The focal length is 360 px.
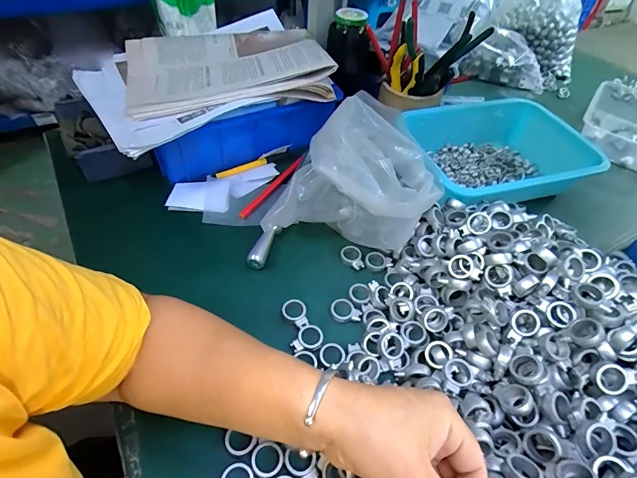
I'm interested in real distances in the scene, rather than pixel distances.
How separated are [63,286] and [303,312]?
225mm

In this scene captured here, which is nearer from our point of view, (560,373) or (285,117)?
(560,373)

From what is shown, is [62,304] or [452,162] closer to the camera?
[62,304]

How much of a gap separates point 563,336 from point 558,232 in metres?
0.163

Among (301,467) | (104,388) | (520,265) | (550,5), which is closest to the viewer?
(104,388)

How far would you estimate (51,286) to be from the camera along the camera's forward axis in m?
0.213

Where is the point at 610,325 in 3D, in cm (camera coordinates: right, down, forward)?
(26.7, 7.9, 33.1)

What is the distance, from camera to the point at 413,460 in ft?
0.668

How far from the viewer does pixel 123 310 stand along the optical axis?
257 millimetres

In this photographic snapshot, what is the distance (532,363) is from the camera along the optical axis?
0.334 m

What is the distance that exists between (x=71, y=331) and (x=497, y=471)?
319mm

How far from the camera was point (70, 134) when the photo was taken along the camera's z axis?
1.607 ft

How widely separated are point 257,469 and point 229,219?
0.961 ft

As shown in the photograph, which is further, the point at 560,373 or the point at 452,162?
the point at 452,162

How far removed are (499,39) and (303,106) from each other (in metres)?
0.579

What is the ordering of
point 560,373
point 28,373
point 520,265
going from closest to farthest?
point 28,373 < point 560,373 < point 520,265

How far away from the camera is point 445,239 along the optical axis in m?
0.415

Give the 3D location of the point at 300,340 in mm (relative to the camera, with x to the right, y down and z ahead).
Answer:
(-18, 104, 371)

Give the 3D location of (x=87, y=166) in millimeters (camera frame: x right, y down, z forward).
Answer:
(-327, -102, 513)

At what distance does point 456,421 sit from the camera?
8.80 inches

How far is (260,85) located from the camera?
48.8 cm

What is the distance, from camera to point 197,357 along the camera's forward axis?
268mm

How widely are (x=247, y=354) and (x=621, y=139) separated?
745mm
